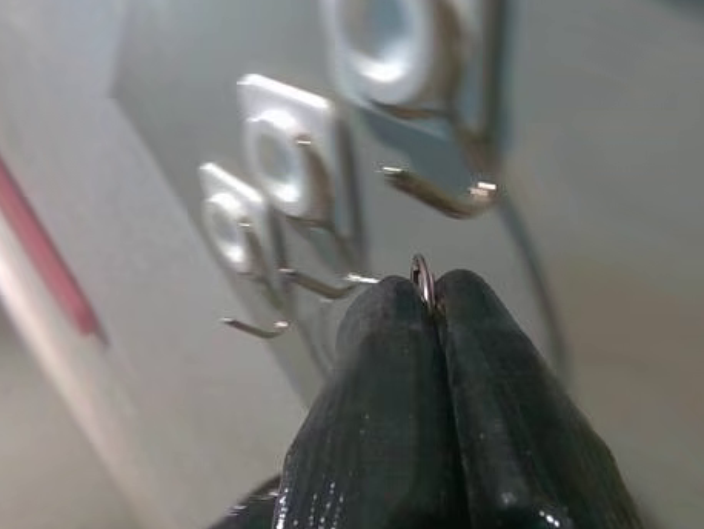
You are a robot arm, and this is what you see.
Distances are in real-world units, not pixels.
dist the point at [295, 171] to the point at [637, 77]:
9.3 cm.
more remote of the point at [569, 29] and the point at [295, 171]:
The point at [295, 171].
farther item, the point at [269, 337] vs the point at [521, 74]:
The point at [269, 337].
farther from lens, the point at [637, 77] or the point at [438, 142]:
The point at [438, 142].
